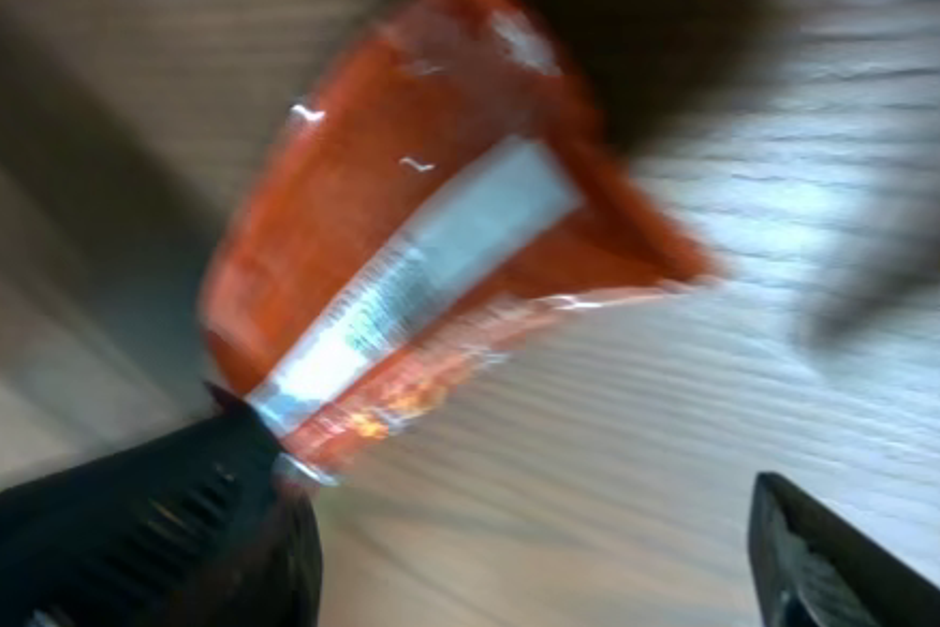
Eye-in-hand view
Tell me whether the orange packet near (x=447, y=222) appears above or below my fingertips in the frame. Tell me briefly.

In the frame, the orange packet near (x=447, y=222) is above the fingertips.

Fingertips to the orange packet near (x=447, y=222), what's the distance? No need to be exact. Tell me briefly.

From the fingertips, the distance to the orange packet near (x=447, y=222) comes to 2 inches.

